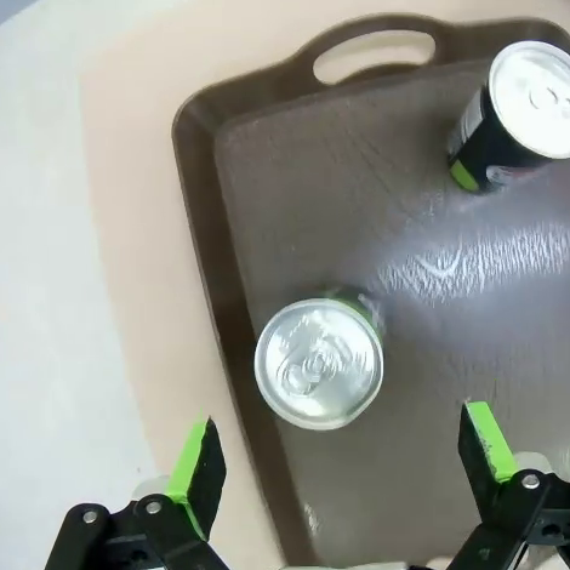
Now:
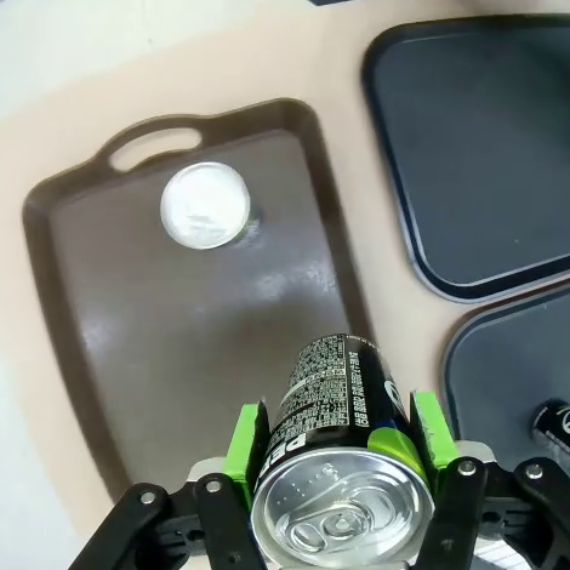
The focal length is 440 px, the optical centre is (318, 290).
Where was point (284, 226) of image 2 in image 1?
[541, 168]
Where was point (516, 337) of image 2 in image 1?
out of view
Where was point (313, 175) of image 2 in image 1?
hidden
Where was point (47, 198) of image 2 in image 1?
[216, 109]
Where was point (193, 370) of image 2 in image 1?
[417, 351]
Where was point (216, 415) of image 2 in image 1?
[439, 412]
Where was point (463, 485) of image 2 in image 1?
on the gripper
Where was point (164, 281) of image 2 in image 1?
[386, 229]
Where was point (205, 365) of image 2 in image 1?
[434, 345]
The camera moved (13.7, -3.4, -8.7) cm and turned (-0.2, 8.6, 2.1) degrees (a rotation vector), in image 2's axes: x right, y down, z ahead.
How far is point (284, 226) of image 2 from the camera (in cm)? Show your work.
In image 1: (541, 168)
Lens distortion: too large to triangulate
Depth by eye: about 37.3 cm
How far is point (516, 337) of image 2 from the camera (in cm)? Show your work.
In image 1: out of view, so can't triangulate
Depth by eye: about 39.1 cm
